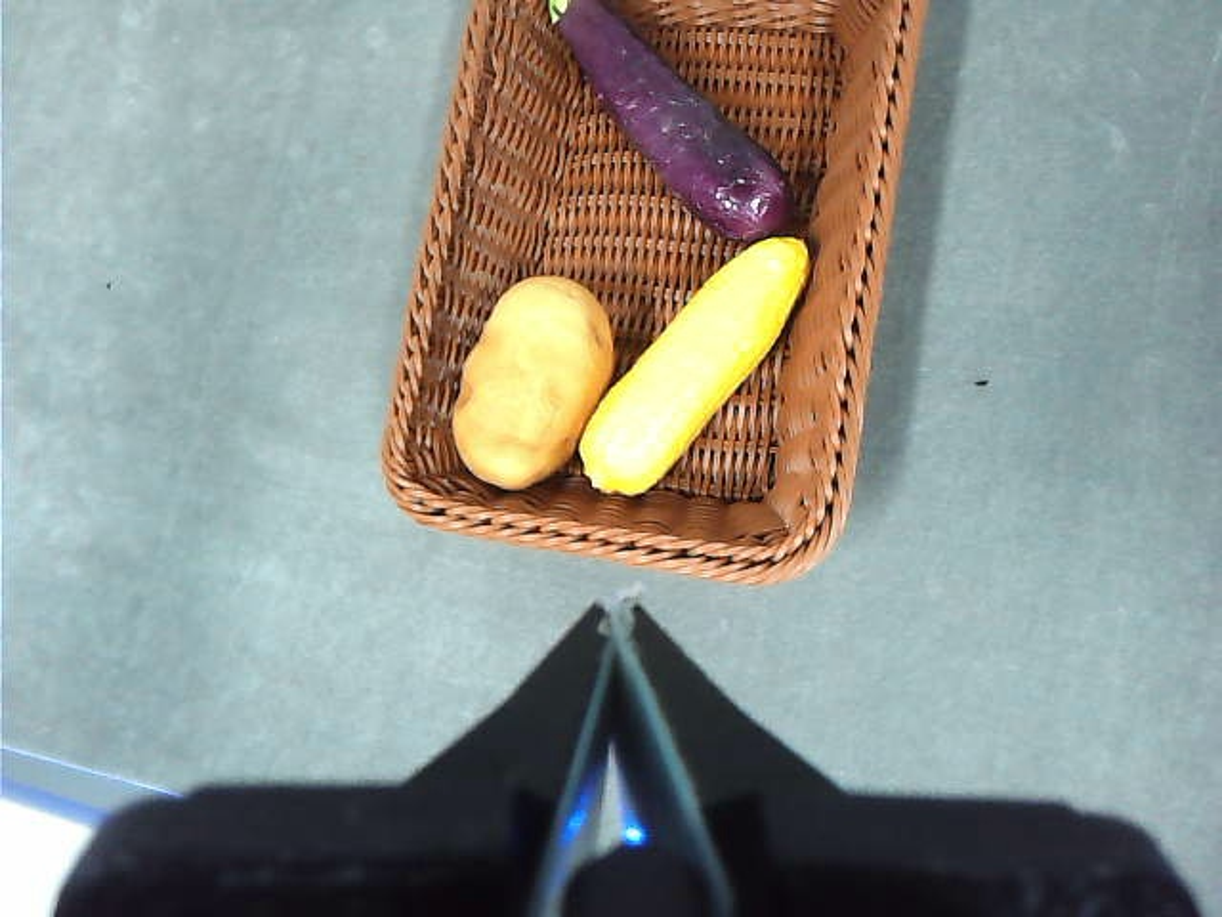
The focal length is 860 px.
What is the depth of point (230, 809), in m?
0.056
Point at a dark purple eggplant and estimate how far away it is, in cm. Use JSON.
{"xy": [673, 119], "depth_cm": 37.0}
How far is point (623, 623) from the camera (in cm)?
11.9
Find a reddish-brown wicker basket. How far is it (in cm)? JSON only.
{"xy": [856, 287], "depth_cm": 33.1}
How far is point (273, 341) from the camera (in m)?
0.454
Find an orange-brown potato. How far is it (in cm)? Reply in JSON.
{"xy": [533, 381], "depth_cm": 34.7}
